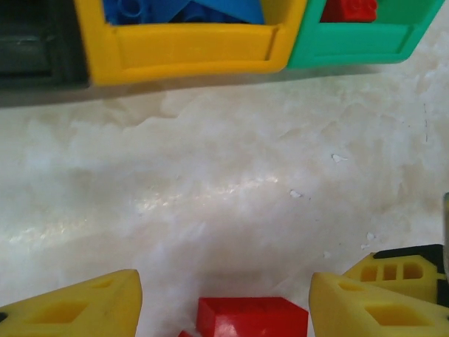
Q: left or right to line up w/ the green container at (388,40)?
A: Right
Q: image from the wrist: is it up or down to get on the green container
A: Up
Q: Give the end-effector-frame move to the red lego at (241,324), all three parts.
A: Right: 9 millimetres, down: 75 millimetres, forward: 43 millimetres
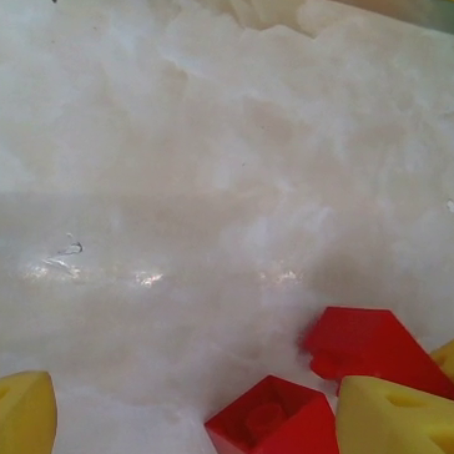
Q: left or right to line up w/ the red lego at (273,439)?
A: Right
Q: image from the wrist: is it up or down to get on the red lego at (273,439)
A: Down
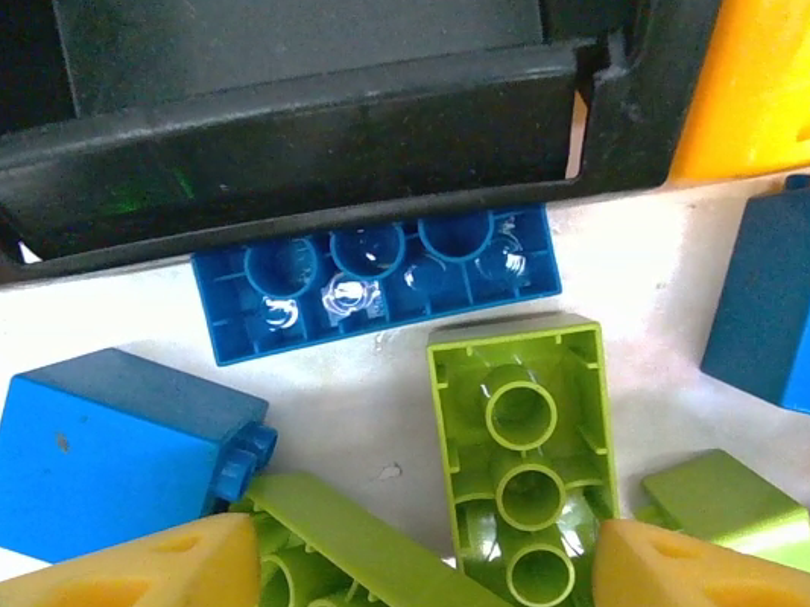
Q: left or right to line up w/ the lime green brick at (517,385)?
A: Right
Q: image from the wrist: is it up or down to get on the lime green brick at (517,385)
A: Up
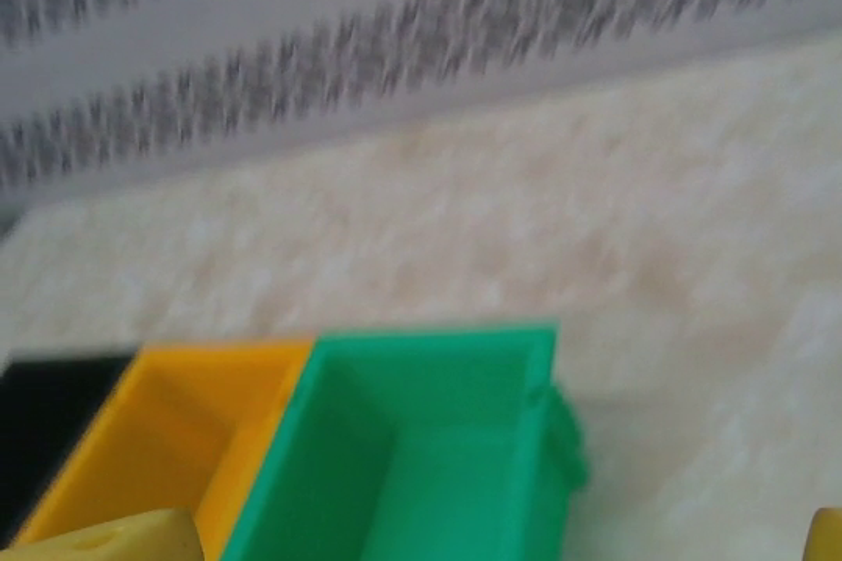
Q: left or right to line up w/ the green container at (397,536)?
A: Left
